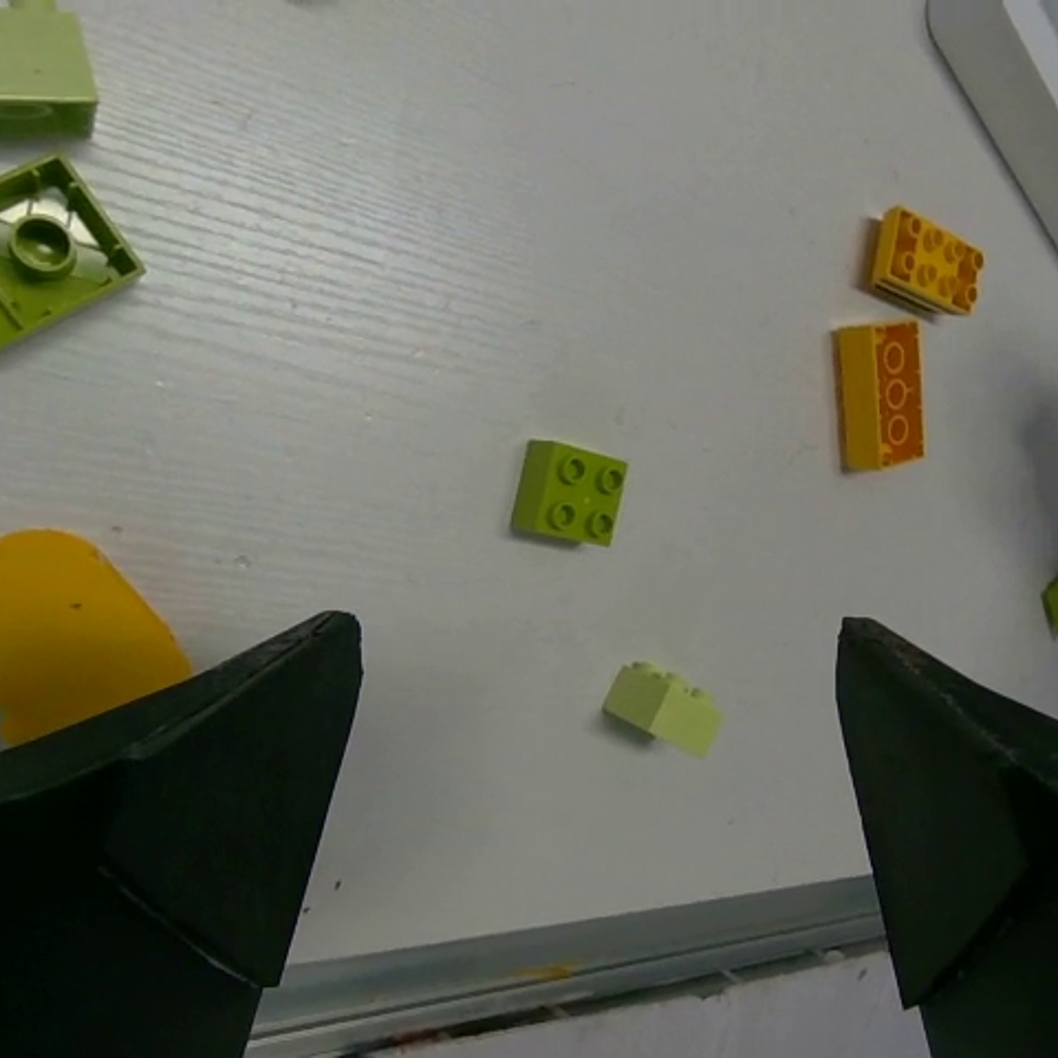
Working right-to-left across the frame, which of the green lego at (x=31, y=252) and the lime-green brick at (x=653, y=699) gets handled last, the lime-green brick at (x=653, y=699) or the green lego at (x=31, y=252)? the green lego
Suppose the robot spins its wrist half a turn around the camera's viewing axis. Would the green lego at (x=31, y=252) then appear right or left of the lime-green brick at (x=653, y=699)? right
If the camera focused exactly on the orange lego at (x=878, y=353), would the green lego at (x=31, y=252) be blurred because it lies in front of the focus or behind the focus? in front of the focus
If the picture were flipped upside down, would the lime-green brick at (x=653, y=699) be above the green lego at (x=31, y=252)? yes
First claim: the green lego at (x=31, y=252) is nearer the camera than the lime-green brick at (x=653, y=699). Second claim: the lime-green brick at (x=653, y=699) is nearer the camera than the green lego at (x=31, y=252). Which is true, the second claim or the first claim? the first claim
